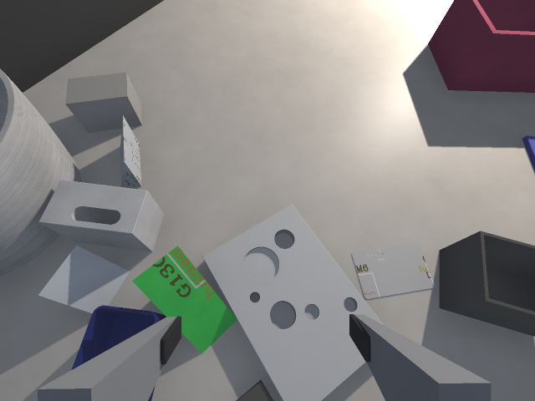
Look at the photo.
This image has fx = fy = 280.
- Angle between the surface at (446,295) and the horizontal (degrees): 90
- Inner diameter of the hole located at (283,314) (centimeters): 2.7
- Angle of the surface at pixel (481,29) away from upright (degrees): 0
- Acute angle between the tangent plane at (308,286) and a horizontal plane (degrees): 0
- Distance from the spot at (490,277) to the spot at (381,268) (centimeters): 12.7
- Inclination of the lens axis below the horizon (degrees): 63
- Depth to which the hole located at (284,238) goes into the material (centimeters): 1.2
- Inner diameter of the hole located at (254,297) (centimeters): 1.1
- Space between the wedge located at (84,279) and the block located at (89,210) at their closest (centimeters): 1.5
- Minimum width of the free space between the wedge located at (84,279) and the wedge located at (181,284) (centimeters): 4.0
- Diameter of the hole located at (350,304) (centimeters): 1.4
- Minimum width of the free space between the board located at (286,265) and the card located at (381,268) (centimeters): 0.8
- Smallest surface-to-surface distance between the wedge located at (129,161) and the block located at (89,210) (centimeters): 2.6
